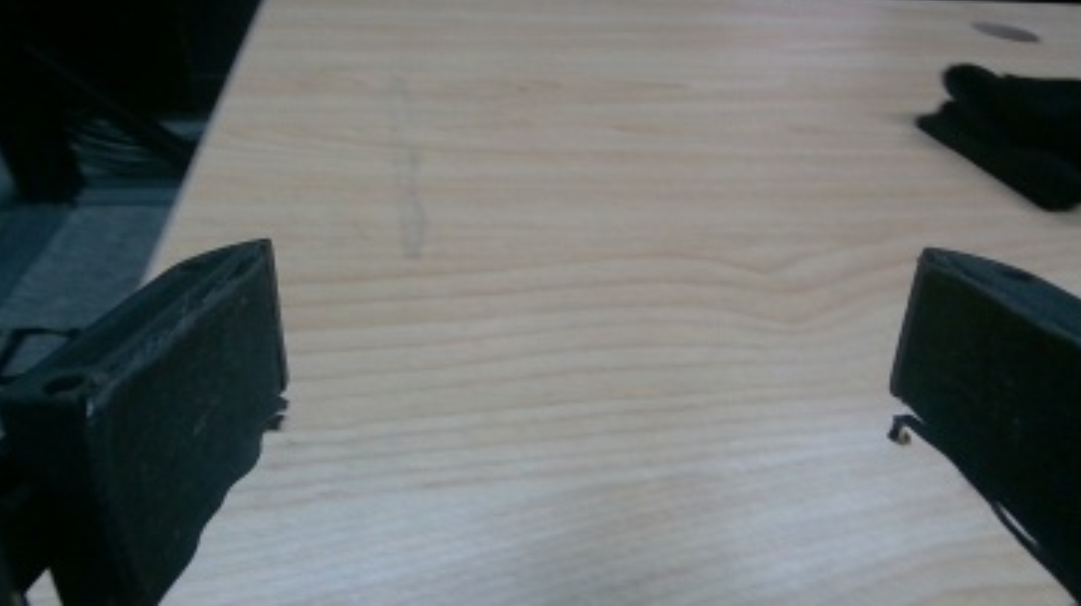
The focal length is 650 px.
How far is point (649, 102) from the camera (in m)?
0.334
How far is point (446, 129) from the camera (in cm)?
29.1
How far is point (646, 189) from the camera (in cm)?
26.2
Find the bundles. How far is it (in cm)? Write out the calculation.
Position in the image: (1055, 126)
Edge pixels: (1038, 204), (1040, 78)
Apparent size = √((1040 - 1038)² + (204 - 78)²) = 126 px
Actual size ≈ 5.8 cm
Distance = focal length × actual size / apparent size = 650 × 5.8 / 126 = 29.9 cm
